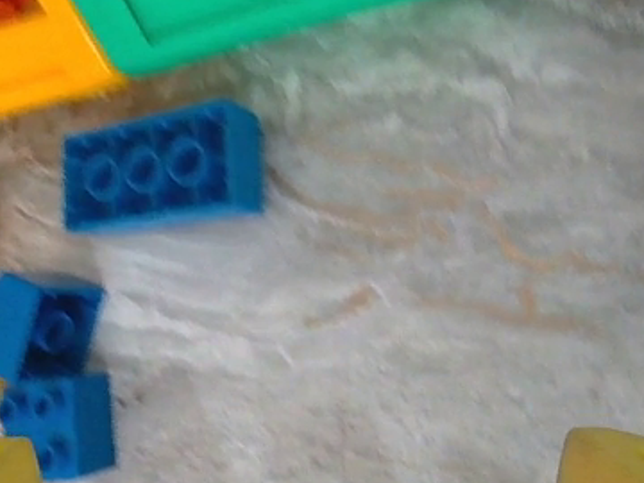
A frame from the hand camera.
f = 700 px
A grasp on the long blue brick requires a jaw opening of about 3.4 cm.
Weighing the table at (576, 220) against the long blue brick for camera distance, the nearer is the table.
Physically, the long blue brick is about 6.7 cm in length.
